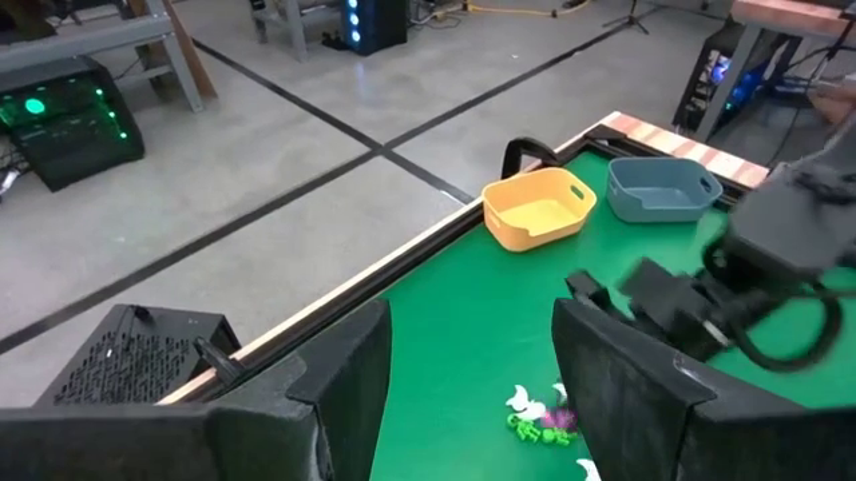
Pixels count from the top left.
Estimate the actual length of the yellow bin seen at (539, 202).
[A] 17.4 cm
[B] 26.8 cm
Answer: A
